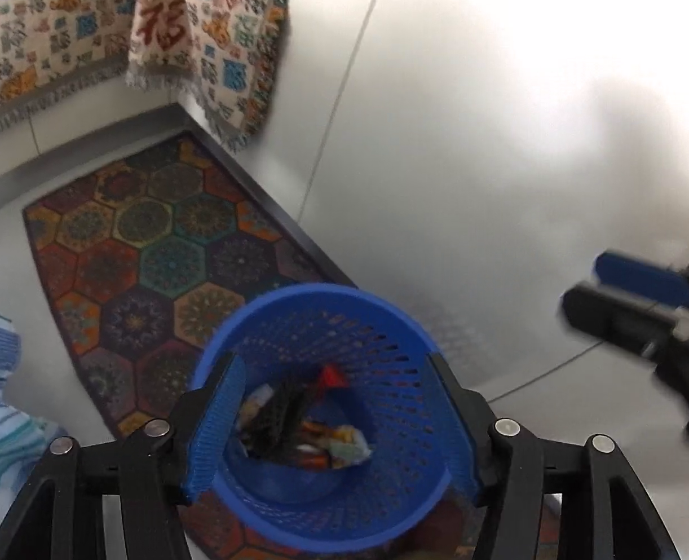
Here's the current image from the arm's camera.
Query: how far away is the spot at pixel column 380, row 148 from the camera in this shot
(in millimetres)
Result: 366 mm
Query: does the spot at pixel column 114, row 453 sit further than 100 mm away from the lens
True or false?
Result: false
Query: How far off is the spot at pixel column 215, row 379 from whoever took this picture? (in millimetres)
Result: 95 mm
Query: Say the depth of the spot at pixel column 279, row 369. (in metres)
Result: 0.433 m
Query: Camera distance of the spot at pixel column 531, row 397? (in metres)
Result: 0.374 m
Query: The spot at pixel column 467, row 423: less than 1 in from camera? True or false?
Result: false
